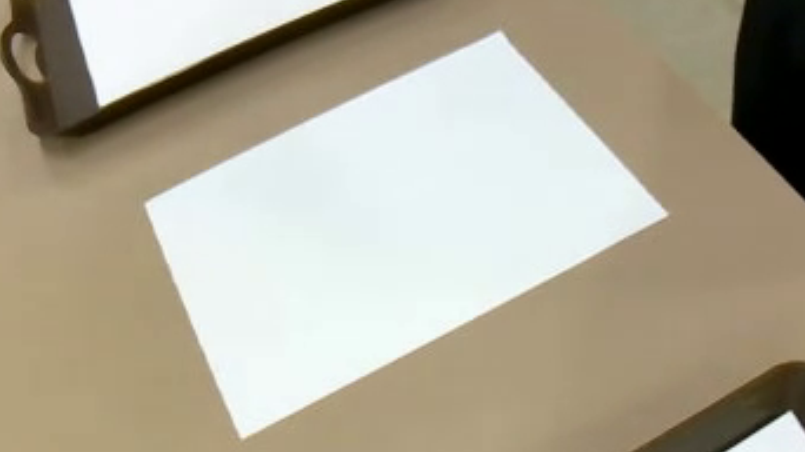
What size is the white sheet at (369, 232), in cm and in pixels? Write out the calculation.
Physical span ≈ 29.4 cm
Edges: (191, 321), (585, 125)
Span in the image = √((585 - 191)² + (321 - 125)²) = 440 px
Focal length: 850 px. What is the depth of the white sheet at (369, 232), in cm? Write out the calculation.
Depth = focal length · physical span / span in the image = 850 · 29.4 / 440 = 56.8 cm
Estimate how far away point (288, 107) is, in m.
0.61
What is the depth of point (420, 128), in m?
0.58
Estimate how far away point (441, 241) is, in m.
0.53
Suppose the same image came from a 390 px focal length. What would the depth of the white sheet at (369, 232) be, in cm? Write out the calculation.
Depth = focal length · physical span / span in the image = 390 · 29.4 / 440 = 26.1 cm
